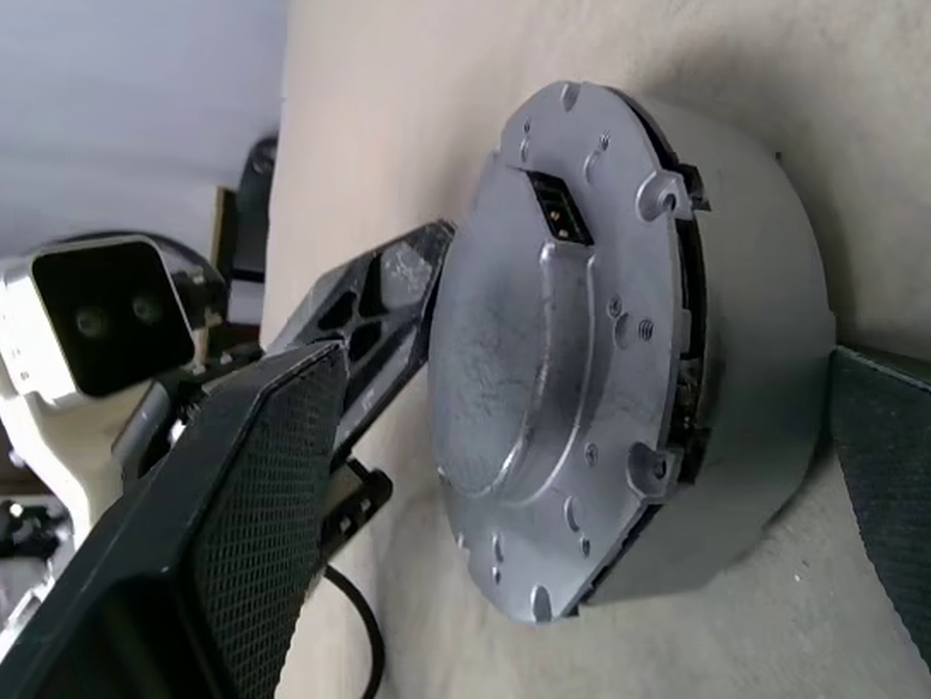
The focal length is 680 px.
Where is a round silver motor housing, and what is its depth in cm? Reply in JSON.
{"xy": [632, 339], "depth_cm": 8.9}
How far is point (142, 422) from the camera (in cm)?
16.3
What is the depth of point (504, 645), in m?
0.165
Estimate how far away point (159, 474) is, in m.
0.063
